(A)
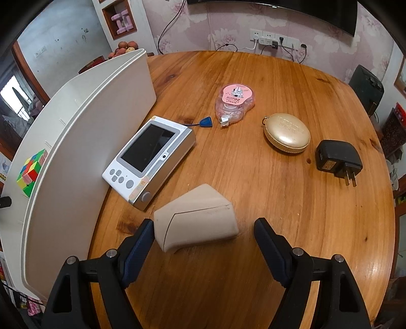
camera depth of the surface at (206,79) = 0.233 m
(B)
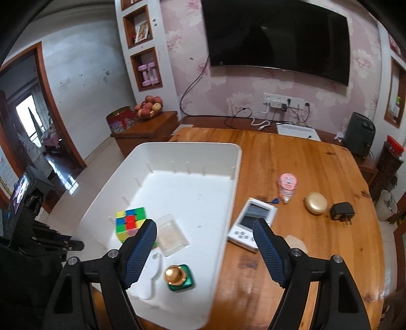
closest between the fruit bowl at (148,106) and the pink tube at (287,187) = The pink tube
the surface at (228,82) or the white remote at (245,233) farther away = The surface at (228,82)
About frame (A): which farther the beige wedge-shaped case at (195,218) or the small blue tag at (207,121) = The small blue tag
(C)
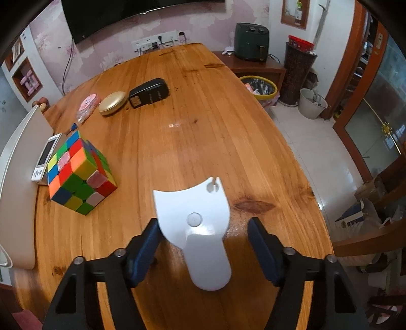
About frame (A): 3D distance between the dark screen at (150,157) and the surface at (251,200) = 0.101 m
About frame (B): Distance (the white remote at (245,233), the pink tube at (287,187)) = 0.144 m
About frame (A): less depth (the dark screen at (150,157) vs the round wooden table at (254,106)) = The dark screen
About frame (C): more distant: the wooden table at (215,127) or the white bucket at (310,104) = The white bucket
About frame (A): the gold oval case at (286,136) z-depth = 0.143 m
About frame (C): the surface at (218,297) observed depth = 0.100 m
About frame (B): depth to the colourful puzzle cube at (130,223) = 0.226 m
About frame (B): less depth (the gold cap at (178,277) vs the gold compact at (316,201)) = The gold cap
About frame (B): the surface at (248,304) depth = 0.174 m
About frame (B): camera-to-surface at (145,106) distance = 1.155 m
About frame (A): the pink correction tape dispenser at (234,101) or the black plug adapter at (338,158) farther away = The pink correction tape dispenser
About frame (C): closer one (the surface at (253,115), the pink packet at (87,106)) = The surface at (253,115)
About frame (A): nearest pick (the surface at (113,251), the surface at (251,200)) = The surface at (113,251)
